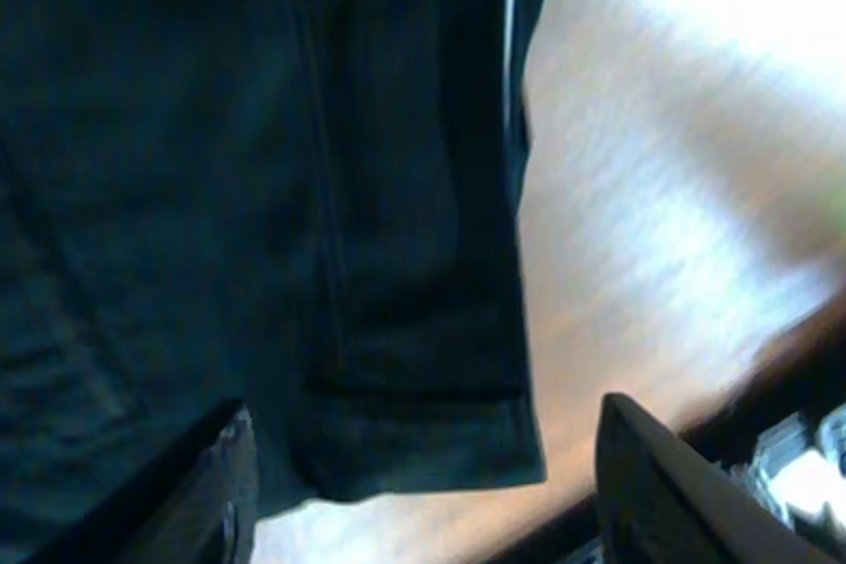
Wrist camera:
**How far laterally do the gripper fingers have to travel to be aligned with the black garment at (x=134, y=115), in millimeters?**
left 67 mm

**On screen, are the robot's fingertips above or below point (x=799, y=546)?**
above

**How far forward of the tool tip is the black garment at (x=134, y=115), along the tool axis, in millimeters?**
approx. 79 mm

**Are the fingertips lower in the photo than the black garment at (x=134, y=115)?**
yes

